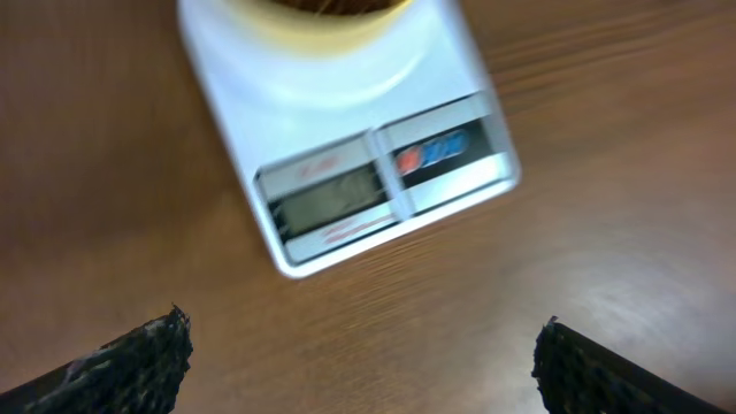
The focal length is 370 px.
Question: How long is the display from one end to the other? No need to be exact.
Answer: approximately 6 cm

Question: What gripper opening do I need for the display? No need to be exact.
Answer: approximately 2 cm

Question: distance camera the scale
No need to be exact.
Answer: approximately 21 cm

